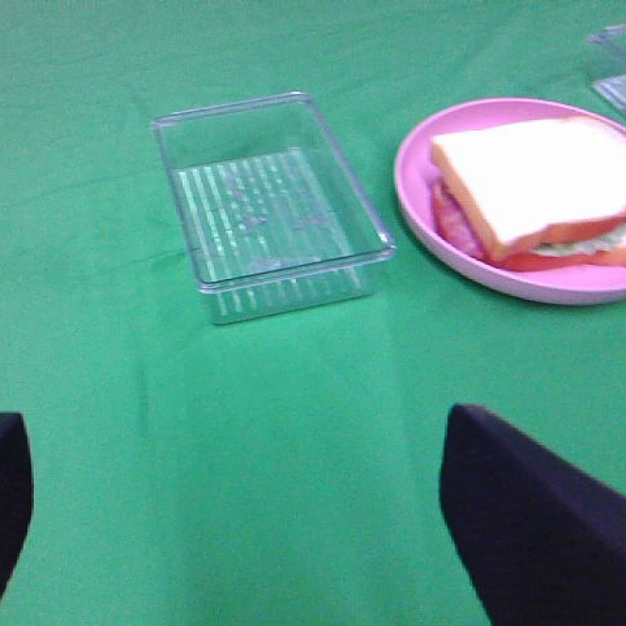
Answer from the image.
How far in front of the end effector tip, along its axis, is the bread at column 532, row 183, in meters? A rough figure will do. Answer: 0.34
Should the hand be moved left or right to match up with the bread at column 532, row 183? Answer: right
